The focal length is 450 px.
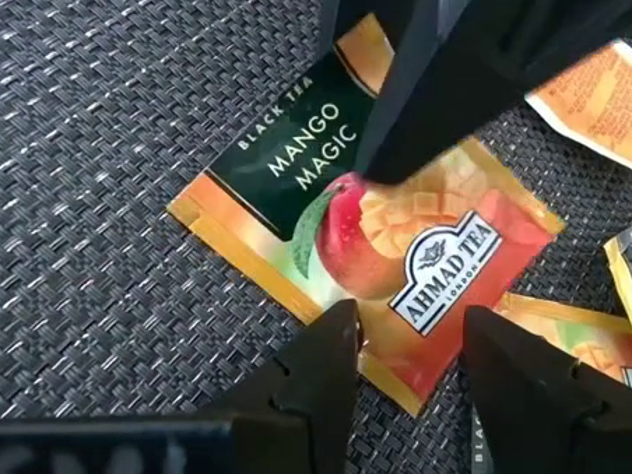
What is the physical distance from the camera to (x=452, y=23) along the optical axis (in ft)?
0.239

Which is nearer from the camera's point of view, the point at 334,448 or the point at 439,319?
the point at 334,448

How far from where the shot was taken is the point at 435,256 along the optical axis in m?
0.107

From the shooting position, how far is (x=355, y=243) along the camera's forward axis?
110mm

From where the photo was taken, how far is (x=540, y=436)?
6.5 centimetres

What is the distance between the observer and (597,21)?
0.071 m

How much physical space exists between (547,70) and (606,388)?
0.180 feet

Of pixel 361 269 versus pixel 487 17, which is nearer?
pixel 487 17

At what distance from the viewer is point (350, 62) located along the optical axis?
4.48 inches

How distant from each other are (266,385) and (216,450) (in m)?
0.031

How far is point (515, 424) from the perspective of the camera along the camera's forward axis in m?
0.073

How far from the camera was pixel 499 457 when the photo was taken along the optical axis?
79mm

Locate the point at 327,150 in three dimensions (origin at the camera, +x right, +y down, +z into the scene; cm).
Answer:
(0.3, -2.1, 11.3)

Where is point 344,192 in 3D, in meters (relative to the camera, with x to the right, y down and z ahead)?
(0.007, -0.011, 0.111)

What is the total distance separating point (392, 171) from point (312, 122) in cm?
2.5

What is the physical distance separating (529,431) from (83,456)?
0.204ft

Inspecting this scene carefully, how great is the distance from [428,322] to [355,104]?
0.057 m

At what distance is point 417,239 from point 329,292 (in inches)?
0.99

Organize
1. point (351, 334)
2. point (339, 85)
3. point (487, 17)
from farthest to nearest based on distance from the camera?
point (339, 85) → point (351, 334) → point (487, 17)

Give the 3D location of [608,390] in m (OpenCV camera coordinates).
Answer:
(0.043, 0.022, 0.060)

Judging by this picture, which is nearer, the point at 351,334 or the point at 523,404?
the point at 523,404

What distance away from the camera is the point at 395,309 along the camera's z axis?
0.358ft

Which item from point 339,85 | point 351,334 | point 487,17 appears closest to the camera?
point 487,17
